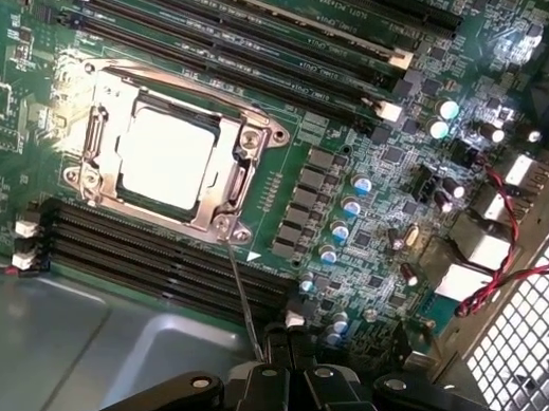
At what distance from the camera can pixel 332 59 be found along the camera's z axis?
0.599 ft

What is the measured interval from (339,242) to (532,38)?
0.123m

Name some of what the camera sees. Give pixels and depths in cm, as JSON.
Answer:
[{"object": "cpu", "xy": [164, 155], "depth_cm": 19.8}, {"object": "green motherboard", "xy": [360, 133], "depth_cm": 19.7}, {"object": "single thin metal rod", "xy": [241, 292], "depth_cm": 22.7}]

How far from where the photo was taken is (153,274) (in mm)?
227

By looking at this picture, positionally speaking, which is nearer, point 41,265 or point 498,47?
point 498,47

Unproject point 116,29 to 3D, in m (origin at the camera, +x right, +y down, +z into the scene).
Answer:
(-0.070, -0.079, 0.183)

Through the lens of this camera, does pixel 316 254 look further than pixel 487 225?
Yes

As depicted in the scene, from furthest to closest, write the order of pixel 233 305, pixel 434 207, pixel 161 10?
pixel 233 305 → pixel 434 207 → pixel 161 10

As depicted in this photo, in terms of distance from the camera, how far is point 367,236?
217mm

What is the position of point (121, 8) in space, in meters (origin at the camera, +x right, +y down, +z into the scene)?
(-0.067, -0.086, 0.179)

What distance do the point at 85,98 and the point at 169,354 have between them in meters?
0.139

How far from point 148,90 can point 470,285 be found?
6.76 inches

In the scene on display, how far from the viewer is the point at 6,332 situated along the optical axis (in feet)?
0.626

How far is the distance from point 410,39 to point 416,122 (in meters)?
0.036

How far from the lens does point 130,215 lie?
0.219m

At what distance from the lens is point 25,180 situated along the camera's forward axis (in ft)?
0.706

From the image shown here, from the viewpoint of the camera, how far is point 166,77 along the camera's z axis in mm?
191

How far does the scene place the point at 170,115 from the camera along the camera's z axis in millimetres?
192
